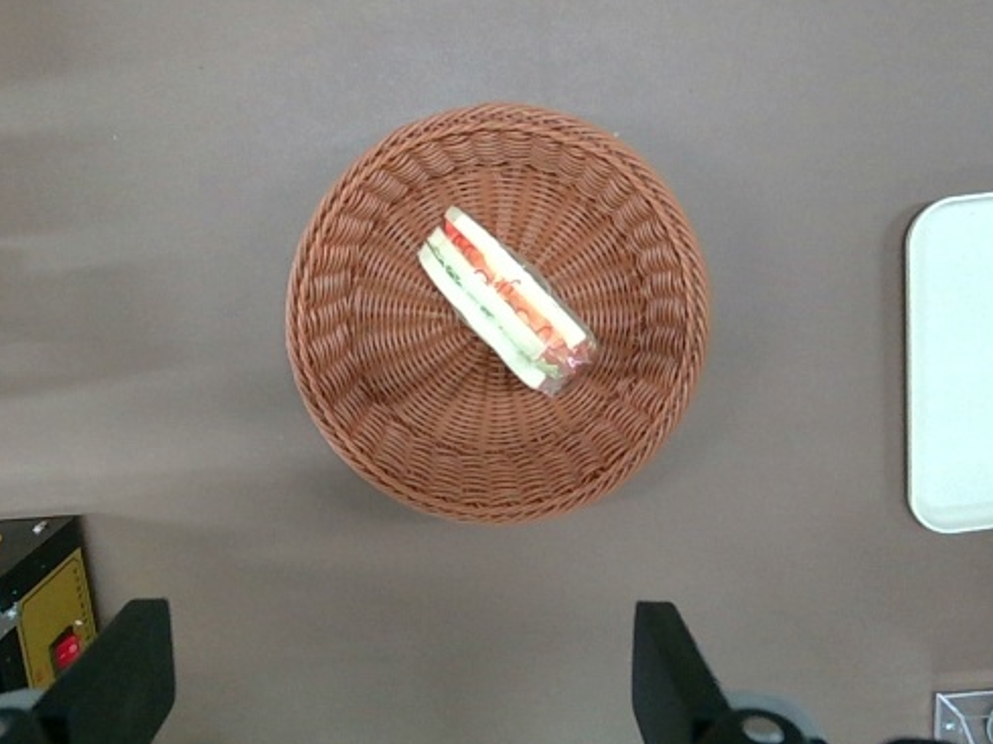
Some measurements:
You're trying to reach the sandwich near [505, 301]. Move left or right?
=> right
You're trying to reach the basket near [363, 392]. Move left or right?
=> left
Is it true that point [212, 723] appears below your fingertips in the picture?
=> yes
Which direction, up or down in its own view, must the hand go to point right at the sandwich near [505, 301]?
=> up
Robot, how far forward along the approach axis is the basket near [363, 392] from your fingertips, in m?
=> 0.428
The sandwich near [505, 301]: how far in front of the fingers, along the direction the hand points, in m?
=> 0.345
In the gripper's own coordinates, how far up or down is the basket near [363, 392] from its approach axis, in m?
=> 0.042 down
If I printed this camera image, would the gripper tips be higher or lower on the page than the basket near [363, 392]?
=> lower
